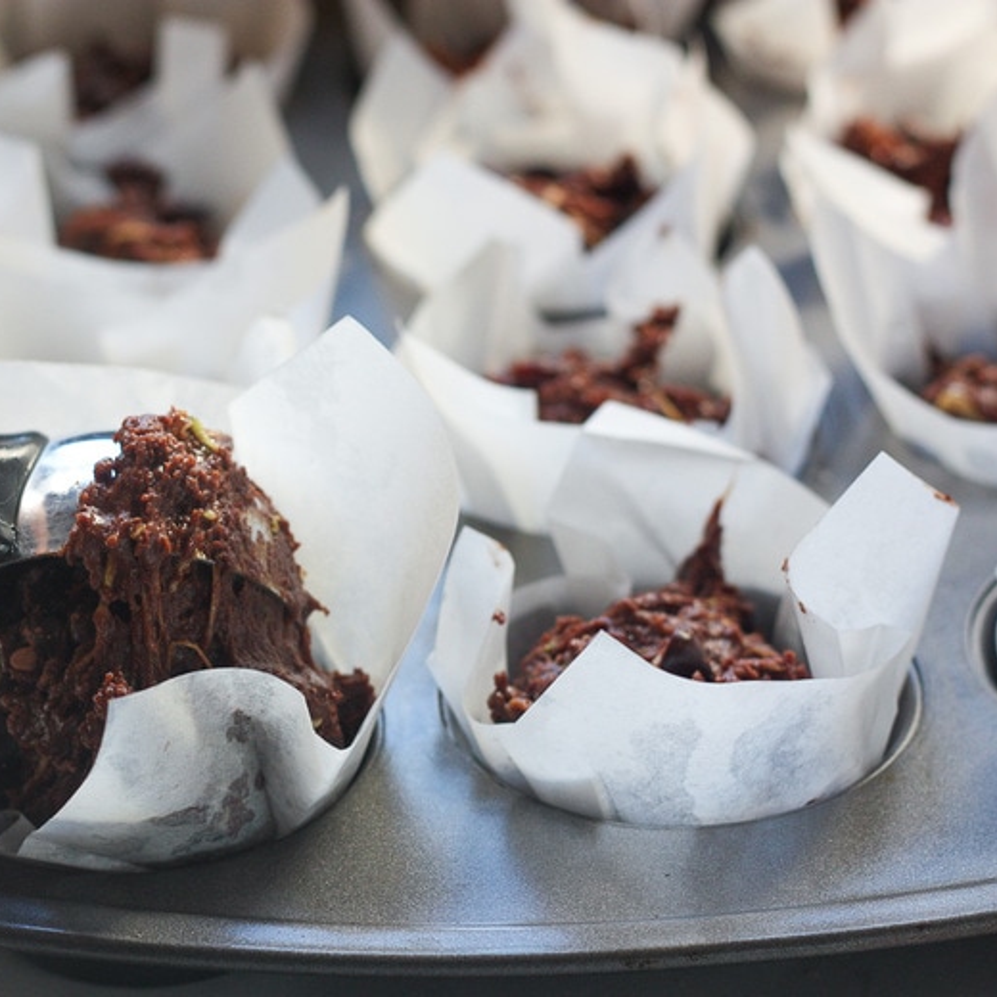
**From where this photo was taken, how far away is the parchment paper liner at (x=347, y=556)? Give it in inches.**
~17.2 inches

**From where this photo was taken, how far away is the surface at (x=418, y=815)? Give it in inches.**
~16.6 inches

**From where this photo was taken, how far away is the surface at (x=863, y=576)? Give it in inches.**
~16.3 inches

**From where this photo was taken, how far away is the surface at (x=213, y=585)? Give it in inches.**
~15.7 inches

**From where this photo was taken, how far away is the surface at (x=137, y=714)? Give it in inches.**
~15.1 inches

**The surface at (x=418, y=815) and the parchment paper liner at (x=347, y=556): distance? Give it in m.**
~0.046 metres

